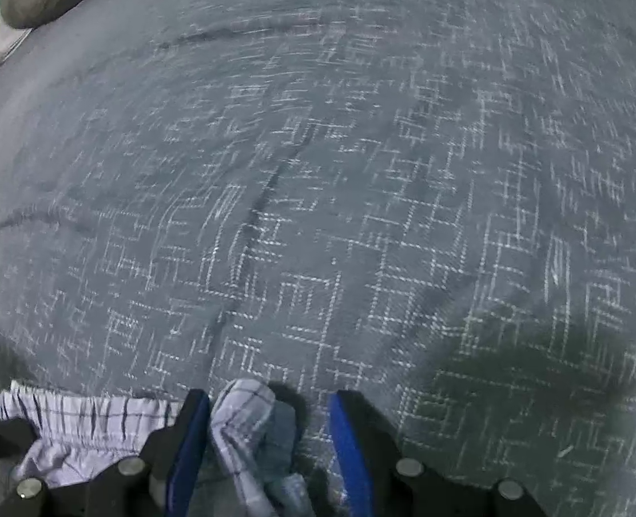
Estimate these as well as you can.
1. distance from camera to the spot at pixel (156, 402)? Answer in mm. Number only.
124
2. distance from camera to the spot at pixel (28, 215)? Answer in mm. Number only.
211
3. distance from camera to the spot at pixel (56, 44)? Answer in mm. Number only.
422
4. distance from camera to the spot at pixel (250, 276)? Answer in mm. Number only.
143
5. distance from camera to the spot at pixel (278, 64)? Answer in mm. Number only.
200
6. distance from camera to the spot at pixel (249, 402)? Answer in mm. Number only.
109
